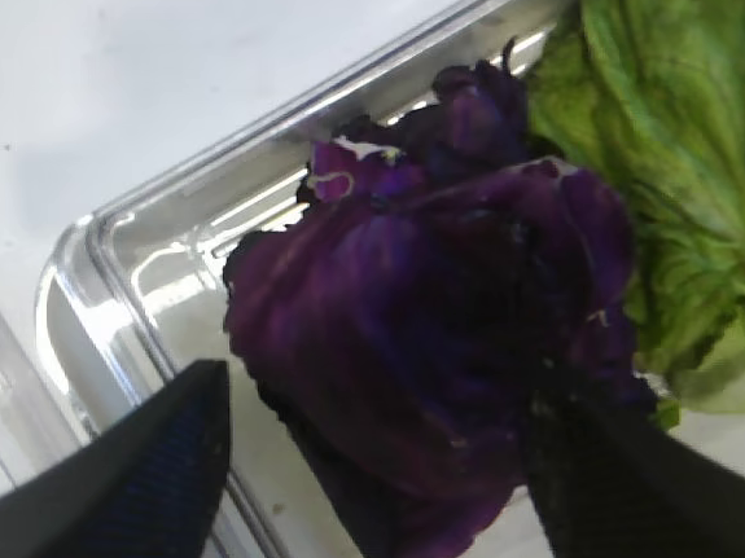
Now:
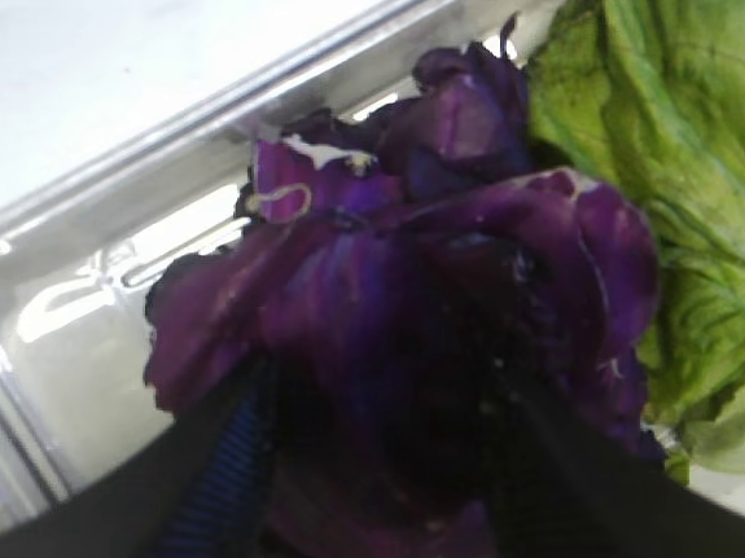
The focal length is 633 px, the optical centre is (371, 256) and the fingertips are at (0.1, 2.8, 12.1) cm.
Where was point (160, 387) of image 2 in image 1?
[234, 333]
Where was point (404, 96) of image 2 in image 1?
[427, 104]
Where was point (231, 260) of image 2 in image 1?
[289, 233]
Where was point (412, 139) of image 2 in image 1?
[432, 137]
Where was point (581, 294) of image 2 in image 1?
[570, 257]
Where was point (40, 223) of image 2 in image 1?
[160, 199]
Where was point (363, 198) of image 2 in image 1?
[394, 184]
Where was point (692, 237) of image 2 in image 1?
[667, 213]
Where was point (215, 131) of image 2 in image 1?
[284, 131]
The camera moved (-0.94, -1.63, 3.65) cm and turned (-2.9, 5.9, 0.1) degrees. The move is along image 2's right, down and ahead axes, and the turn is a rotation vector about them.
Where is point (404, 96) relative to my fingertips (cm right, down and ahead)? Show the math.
Same point in image 1: (427, 104)
Lens distortion: small
Without the rotation = (427, 104) rotated by (2.9, -5.9, -0.1) degrees = (362, 70)
Shift in x = 362 - 404 = -42 px
Pixels from centre = 362 - 371 = -9 px
Depth = (focal length * move right - pixels from centre * move ahead) / shift = (633 * (-0.94) - (-9) * 3.65) / (-42) = (-595.02 - (-32.85)) / (-42) = -562.17 / (-42) = 13.4 cm
Right of the camera = (x - centre x) * depth / focal length = (404 - 371) * 13.4 / 633 = 0.7 cm
Down from the camera = (y - centre y) * depth / focal length = (96 - 256) * 13.4 / 633 = -3.4 cm
From the fingertips = (right, down, depth) - fingertips = (0.7, -3.4, 13.4) - (0.1, 2.8, 12.1) = (0.6, -6.2, 1.3) cm
Between the fingers? no
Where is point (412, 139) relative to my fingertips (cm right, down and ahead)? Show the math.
Same point in image 1: (432, 137)
Lens distortion: small
Without the rotation = (432, 137) rotated by (2.9, -5.9, -0.1) degrees = (367, 104)
Shift in x = 367 - 412 = -45 px
Pixels from centre = 367 - 371 = -4 px
Depth = (focal length * move right - pixels from centre * move ahead) / shift = (633 * (-0.94) - (-4) * 3.65) / (-45) = (-595.02 - (-14.6)) / (-45) = -580.42 / (-45) = 12.9 cm
Right of the camera = (x - centre x) * depth / focal length = (412 - 371) * 12.9 / 633 = 0.8 cm
Down from the camera = (y - centre y) * depth / focal length = (139 - 256) * 12.9 / 633 = -2.4 cm
From the fingertips = (right, down, depth) - fingertips = (0.8, -2.4, 12.9) - (0.1, 2.8, 12.1) = (0.7, -5.2, 0.8) cm
Between the fingers? no
